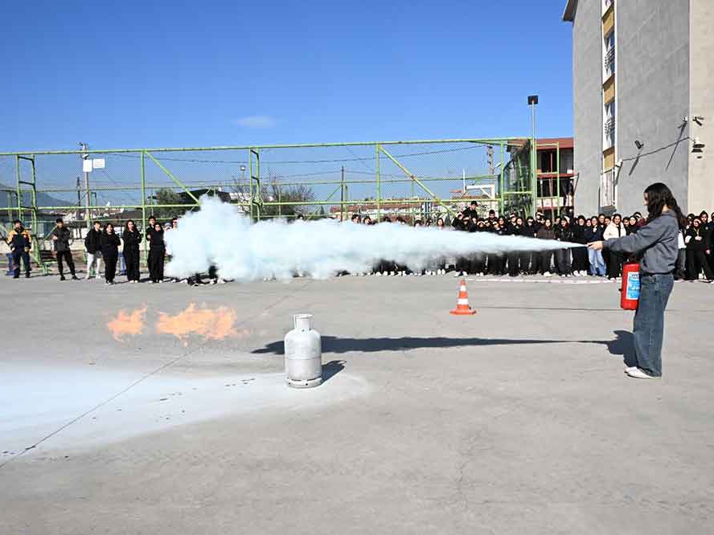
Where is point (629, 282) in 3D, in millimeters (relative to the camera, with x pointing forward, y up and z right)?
(7110, -175, 3206)

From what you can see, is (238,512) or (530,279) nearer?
(238,512)

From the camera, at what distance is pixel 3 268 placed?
25735 mm

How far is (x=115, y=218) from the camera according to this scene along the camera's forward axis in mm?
22791

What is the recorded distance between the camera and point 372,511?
3.65 m

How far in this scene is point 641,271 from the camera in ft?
22.7

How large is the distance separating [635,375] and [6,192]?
2304 cm

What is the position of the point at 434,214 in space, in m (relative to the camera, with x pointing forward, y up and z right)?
(19.72, 1.73, 2.51)

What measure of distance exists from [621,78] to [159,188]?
19.0 metres

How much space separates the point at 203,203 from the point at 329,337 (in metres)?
2.66

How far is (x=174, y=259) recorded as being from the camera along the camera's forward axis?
8497 mm

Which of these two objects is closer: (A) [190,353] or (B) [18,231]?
(A) [190,353]

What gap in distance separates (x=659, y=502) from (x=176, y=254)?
657cm

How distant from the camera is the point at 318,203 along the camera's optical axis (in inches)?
802

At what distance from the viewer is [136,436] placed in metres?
5.03

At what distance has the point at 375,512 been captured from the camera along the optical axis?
3635 mm

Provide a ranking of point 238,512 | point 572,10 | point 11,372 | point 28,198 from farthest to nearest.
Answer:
point 572,10, point 28,198, point 11,372, point 238,512

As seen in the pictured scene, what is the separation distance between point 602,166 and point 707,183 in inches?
428

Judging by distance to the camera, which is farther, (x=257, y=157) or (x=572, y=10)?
(x=572, y=10)

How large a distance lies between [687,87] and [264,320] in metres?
15.6

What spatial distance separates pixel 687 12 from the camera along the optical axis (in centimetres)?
1844

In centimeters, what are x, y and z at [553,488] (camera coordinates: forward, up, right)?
(390, -142, 126)

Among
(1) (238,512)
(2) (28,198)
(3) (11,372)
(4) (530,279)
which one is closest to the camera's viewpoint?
(1) (238,512)
